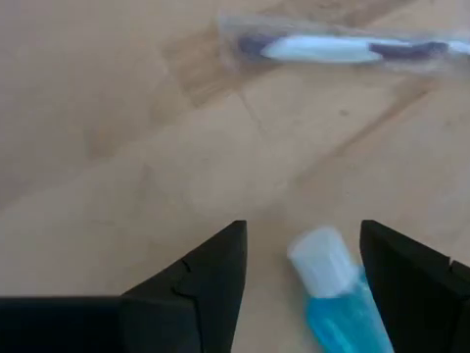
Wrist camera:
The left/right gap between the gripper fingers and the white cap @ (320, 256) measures 0.8 centimeters to the right.
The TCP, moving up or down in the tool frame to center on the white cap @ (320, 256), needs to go 1.6 centimeters down.
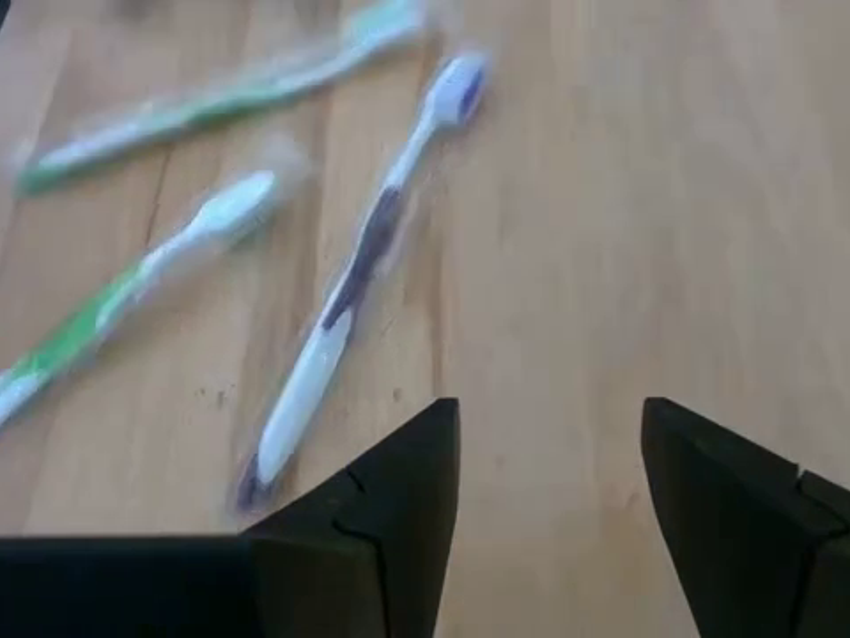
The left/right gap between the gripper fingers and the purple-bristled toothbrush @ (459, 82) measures 2.4 centimeters to the left.
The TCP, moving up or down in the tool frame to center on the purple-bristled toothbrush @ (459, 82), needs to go 6.5 centimeters up.
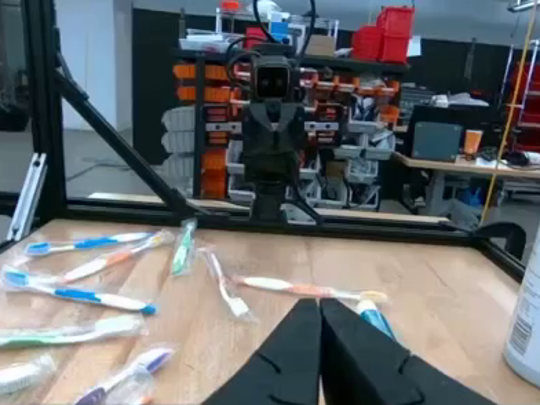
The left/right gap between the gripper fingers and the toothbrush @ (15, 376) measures 21.1 centimeters to the left.
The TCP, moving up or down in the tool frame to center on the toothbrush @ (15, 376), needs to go 16.5 centimeters down.
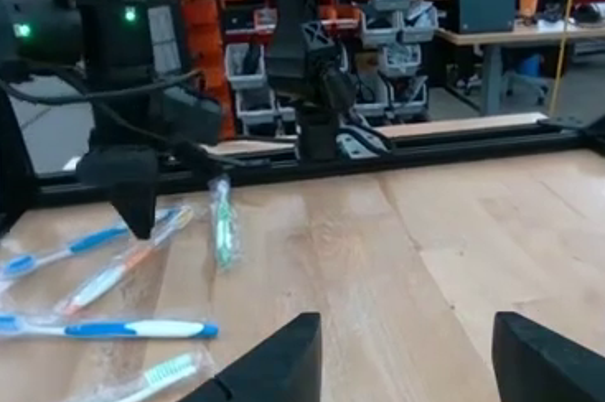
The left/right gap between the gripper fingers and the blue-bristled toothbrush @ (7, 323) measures 28.7 centimeters to the left.
